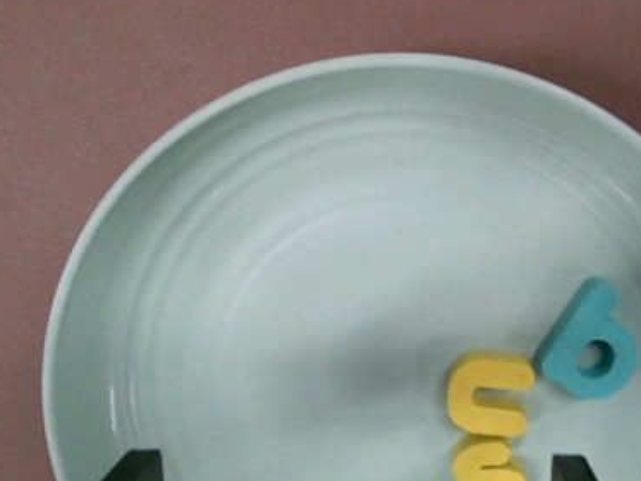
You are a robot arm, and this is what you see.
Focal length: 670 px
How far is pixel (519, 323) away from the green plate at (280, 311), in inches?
around 2.8 in
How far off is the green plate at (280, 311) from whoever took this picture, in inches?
around 8.0 in
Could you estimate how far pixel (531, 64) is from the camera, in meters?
around 0.178 m
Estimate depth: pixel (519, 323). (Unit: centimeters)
around 19.0 cm
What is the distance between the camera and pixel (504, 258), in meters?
around 0.187 m
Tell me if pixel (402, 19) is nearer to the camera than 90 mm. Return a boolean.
false
